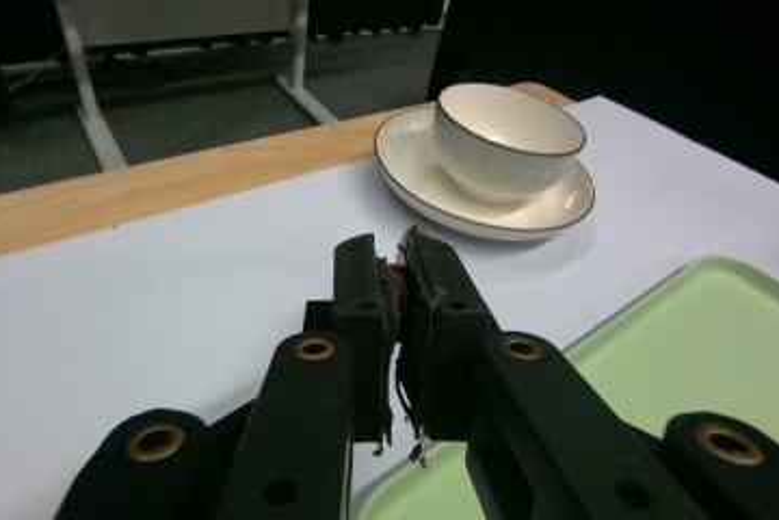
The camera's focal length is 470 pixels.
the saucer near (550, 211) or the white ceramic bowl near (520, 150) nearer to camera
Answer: the white ceramic bowl
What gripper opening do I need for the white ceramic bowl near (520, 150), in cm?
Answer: approx. 10.4 cm
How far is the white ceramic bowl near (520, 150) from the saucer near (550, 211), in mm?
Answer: approx. 77 mm
